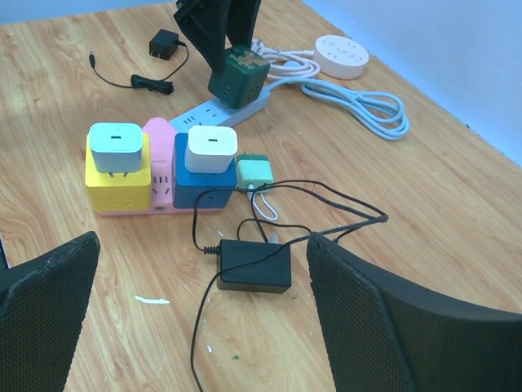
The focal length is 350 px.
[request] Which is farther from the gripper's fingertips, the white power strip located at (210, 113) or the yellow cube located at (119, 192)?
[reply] the white power strip
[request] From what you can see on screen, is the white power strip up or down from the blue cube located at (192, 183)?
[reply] up
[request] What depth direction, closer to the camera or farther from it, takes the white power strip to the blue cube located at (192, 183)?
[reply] closer
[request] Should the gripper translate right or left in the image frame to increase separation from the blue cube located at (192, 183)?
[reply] right
